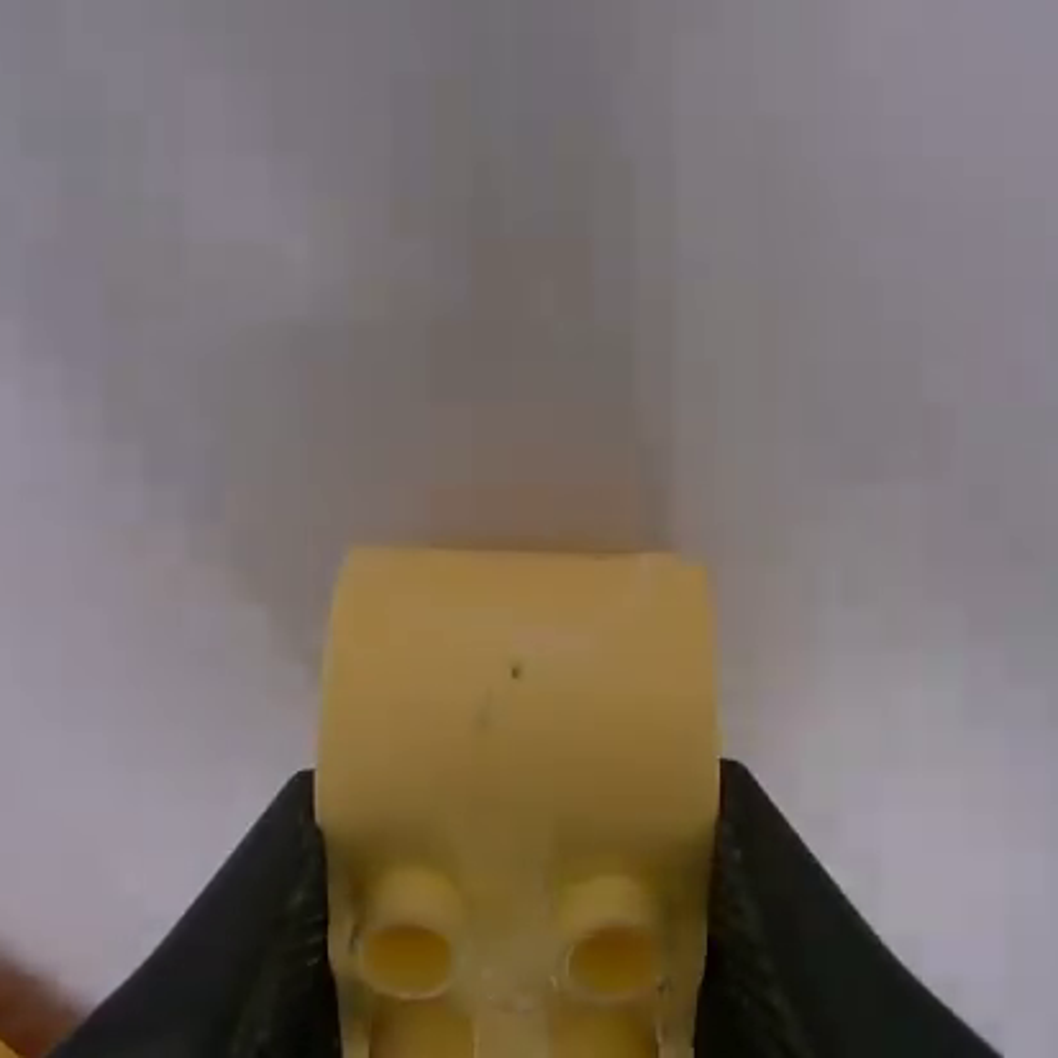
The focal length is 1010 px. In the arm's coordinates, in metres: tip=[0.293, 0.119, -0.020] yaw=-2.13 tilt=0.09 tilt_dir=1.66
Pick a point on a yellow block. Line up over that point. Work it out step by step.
Yellow block: pixel (518, 713)
Where the gripper would land: (522, 823)
Error right in the image: about 0.000 m
Error up in the image: about 0.020 m
Image right, in the arm's axes = (cos(yaw), sin(yaw)) = (cos(-2.13), sin(-2.13)) = (-0.531, -0.848)
Image up, in the arm's axes = (-sin(yaw), cos(yaw)) = (0.848, -0.531)
Move = error right * image right + error up * image up = 0.000 * (-0.531, -0.848) + 0.020 * (0.848, -0.531) = (0.017, -0.011) m
New position = tip + move = (0.293, 0.119) + (0.017, -0.011) = (0.310, 0.108) m
Length of the move = sqrt(0.017^2 + (-0.011)^2) = 0.02025 m
Lined up to begin with (within 0.02 m)? 0.02025 >= 0.02, so no
